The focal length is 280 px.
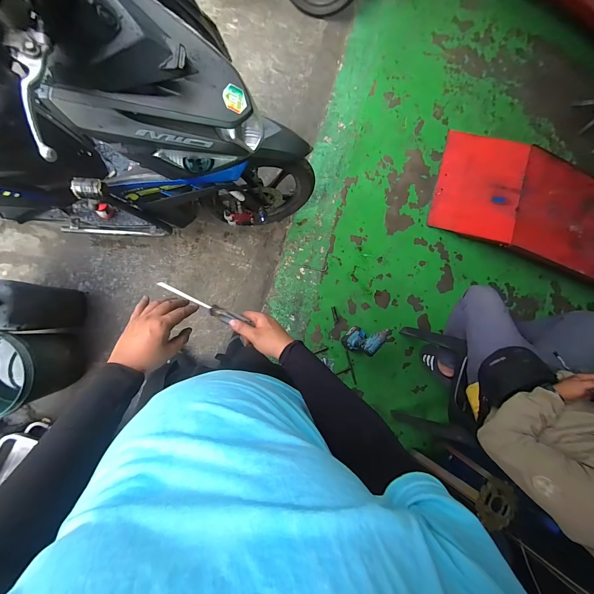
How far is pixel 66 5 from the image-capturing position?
1.524ft

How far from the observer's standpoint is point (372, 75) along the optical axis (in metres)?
1.51

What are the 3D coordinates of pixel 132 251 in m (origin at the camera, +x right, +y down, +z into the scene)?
(-0.805, -0.220, 1.351)

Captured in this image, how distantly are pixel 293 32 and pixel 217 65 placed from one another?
119.5 centimetres

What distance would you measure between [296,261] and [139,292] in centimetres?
79.0

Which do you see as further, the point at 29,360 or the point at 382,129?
the point at 382,129

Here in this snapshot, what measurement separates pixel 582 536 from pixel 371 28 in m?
2.31

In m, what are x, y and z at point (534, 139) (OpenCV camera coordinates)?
(1.531, -1.014, 1.783)

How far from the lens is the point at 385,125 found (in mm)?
1490

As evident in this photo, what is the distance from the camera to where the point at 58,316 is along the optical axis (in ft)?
3.92

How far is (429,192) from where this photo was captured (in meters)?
1.57

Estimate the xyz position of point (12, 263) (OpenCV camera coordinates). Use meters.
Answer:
(-1.367, -0.161, 1.326)

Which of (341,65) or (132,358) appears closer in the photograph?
(132,358)

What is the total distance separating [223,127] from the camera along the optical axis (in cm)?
66.3

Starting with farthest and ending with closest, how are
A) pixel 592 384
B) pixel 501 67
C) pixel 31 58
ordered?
pixel 501 67 → pixel 592 384 → pixel 31 58

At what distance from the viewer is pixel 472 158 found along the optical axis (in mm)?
1605

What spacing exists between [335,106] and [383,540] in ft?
5.80

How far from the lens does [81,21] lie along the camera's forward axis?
0.48 metres

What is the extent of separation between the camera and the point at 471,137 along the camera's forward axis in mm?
1652

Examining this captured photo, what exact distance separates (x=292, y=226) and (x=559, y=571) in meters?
1.97

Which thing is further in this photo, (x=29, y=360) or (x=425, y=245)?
(x=425, y=245)

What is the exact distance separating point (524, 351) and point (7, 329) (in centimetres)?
180.1

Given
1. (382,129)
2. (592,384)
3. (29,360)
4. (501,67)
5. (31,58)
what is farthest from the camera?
(501,67)
